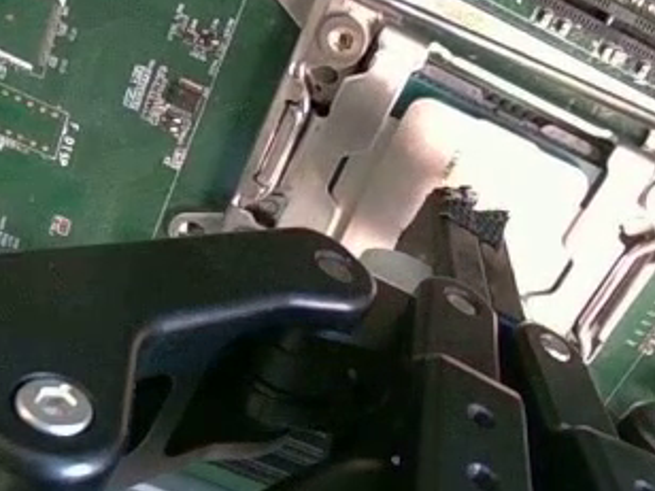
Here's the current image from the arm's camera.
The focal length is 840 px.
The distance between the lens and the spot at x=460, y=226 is 5.9in.
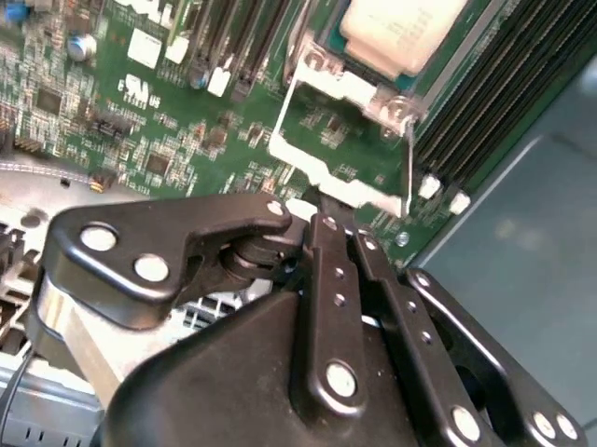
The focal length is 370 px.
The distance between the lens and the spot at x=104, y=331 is 2.6in.
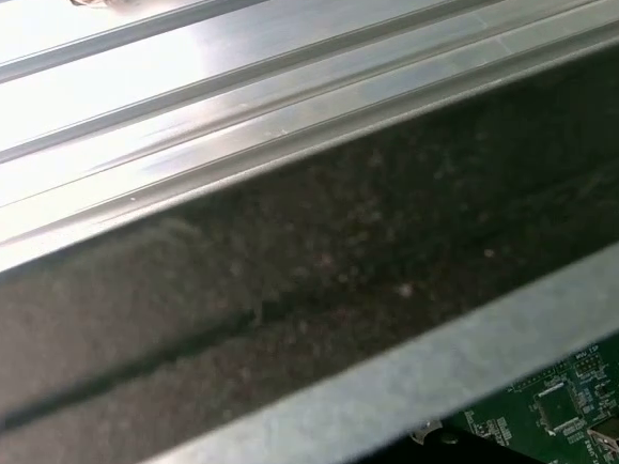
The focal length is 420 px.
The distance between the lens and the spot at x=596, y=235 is 1.1in.
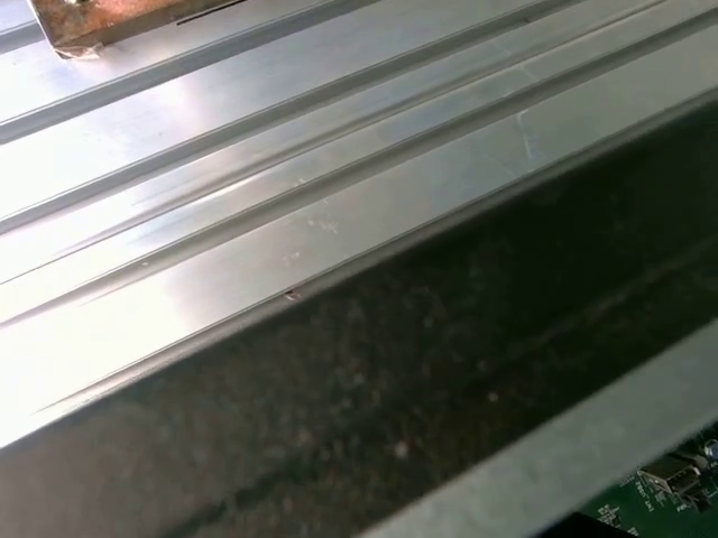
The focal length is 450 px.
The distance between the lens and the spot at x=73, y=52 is 7.7in.
